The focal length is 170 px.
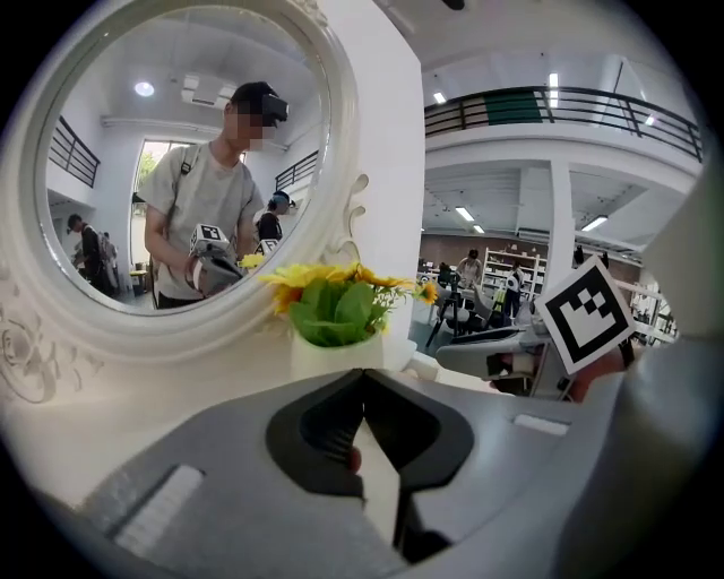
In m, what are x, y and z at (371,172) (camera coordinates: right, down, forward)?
(0.024, -0.243, 0.319)

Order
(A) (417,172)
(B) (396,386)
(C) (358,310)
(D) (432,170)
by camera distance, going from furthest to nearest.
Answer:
(D) (432,170)
(A) (417,172)
(C) (358,310)
(B) (396,386)

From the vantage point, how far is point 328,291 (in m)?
0.17

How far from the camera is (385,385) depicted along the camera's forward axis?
81mm

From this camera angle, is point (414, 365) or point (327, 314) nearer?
point (327, 314)

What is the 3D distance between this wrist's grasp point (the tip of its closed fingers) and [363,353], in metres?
0.07

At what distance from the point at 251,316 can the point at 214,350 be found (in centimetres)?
6.5

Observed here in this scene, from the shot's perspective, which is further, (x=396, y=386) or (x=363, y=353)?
(x=363, y=353)

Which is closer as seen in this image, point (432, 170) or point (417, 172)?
point (417, 172)

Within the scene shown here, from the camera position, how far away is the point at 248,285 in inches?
7.80

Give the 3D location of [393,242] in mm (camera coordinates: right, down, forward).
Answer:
(87, -120, 439)

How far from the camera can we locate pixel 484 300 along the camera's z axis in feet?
5.20

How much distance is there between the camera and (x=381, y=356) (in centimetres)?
20.9

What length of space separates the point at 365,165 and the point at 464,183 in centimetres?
352.5

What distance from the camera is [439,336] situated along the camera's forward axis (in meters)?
2.19

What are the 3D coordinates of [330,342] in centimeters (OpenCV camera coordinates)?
(-3.1, 5.7, 17.4)

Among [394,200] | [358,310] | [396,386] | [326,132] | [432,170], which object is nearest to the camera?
[396,386]

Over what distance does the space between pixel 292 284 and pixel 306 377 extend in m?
0.10

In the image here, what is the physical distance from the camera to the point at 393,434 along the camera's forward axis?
7.2 centimetres

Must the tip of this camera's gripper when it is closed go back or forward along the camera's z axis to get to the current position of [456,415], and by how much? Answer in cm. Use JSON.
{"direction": "back", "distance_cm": 6.0}

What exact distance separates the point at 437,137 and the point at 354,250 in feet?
9.67

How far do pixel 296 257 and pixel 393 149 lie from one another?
384 millimetres

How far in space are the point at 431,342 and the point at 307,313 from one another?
2.21 m

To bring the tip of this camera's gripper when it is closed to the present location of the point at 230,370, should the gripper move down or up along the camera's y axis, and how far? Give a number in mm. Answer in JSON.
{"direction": "down", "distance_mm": 64}

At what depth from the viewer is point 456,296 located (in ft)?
6.29

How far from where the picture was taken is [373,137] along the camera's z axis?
30.3 centimetres

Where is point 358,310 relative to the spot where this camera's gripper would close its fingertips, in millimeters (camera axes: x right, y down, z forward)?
(-10, -32, 53)
